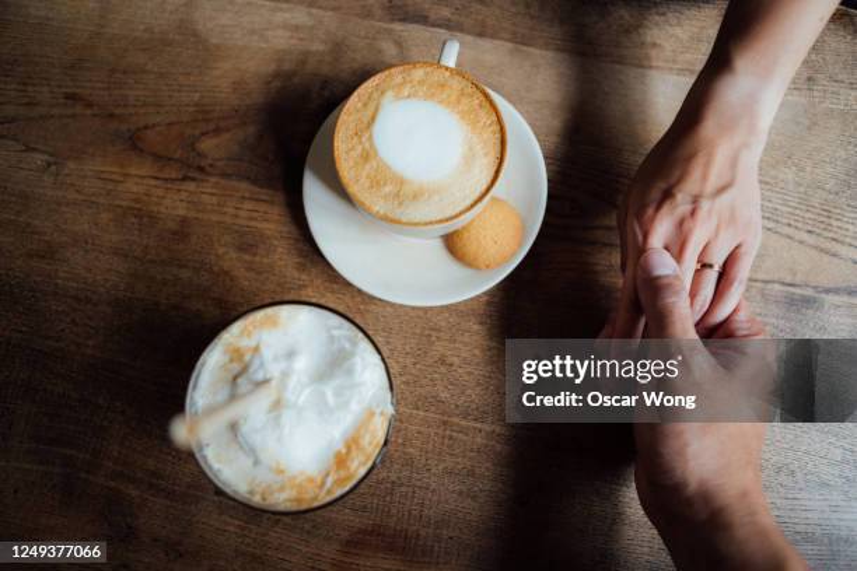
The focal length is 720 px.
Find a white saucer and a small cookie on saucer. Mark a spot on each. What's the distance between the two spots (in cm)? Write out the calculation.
White saucer: at (416, 256), depth ≈ 41.8 cm
Small cookie on saucer: at (488, 237), depth ≈ 40.4 cm
Difference across the image ≈ 4.1 cm
Depth difference = 41.8 - 40.4 = 1.4 cm
Straight-line distance = √(difference across the image² + depth difference²) = √(4.1² + 1.4²) = 4.3 cm
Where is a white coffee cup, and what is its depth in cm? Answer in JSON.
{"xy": [461, 217], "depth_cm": 38.8}
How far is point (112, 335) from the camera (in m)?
0.421
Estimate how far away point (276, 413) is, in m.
0.365
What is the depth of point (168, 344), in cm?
42.0
